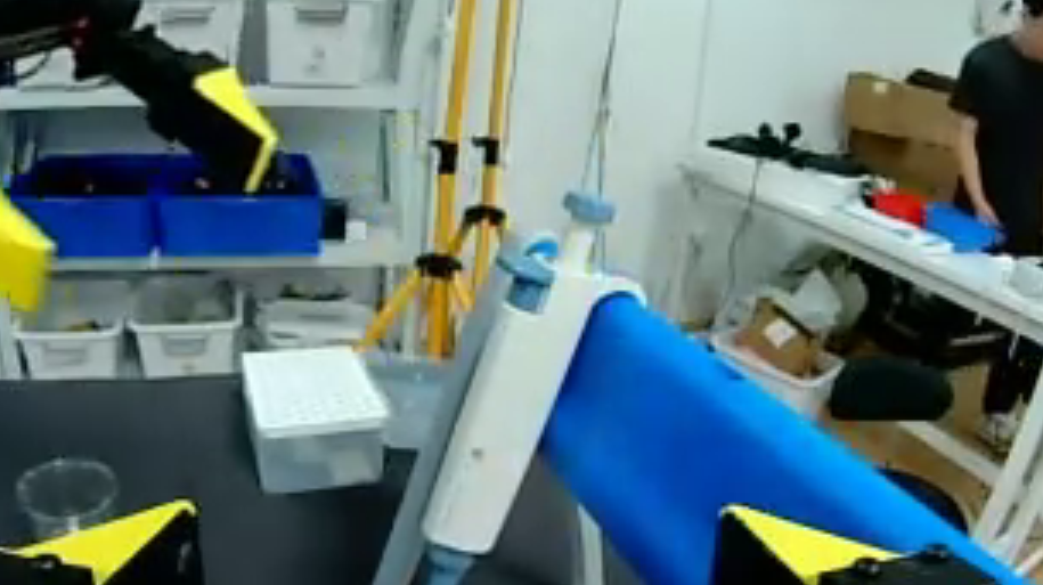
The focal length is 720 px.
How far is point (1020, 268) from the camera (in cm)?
132.3
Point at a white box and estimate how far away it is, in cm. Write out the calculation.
Position in the image: (309, 398)
Endpoints: (252, 424), (388, 409)
Span in pixels = √((388 − 252)² + (424 − 409)²) = 137 px
Real span ≈ 10.7 cm
Distance from the camera = focal length × real span / span in pixels = 720 × 10.7 / 137 = 56.2 cm
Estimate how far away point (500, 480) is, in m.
0.263
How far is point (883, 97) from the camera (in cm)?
262.6
